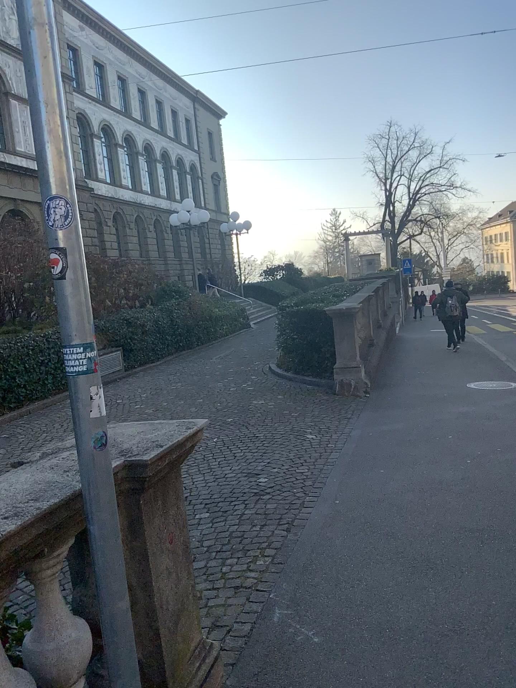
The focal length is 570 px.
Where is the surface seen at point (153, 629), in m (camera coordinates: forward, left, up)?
(2.00, 0.36, -1.02)

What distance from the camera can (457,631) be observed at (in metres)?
2.53

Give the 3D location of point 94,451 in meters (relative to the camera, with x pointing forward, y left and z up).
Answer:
(1.35, 0.38, -0.27)

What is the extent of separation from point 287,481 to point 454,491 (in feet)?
4.37

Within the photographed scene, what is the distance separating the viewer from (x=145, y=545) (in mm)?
1918

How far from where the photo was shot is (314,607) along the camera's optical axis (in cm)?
280

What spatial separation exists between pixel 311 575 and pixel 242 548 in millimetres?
617

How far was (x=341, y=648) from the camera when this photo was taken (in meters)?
2.47

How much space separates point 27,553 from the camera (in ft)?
4.85

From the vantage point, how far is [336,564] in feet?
10.6

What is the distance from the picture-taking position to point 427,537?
3.51 m

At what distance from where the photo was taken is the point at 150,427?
208cm

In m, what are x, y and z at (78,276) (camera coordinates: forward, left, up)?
(1.34, 0.42, 0.14)

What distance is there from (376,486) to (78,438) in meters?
3.50

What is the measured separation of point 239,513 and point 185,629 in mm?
2120

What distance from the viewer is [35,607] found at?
5.50ft
